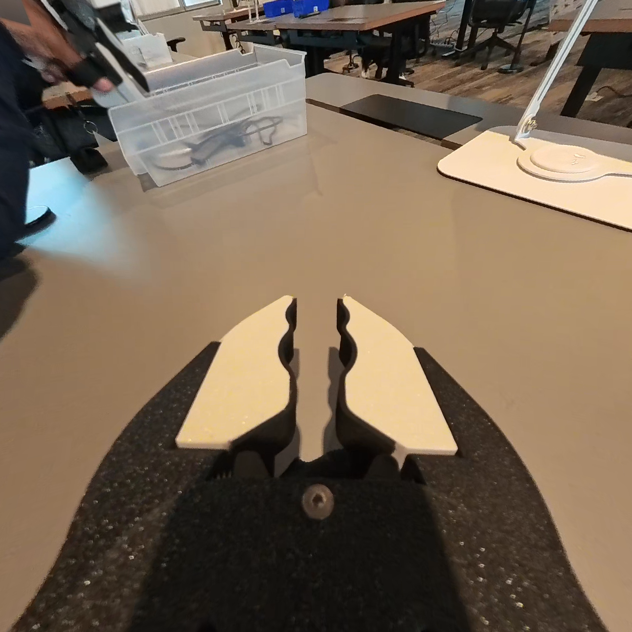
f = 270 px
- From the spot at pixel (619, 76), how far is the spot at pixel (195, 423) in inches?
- My estimate is 169.4 inches.
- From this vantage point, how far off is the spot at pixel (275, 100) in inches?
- The spot at pixel (275, 100) sits about 15.9 inches away.
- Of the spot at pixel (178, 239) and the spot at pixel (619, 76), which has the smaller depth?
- Looks like the spot at pixel (178, 239).
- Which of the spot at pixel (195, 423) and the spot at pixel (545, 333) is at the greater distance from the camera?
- The spot at pixel (545, 333) is the farther one.
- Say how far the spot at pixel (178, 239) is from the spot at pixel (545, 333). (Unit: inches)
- It comes to 14.3 inches.
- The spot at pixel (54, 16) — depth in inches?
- About 12.6 inches.
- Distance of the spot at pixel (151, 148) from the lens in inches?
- It's roughly 14.6 inches from the lens.
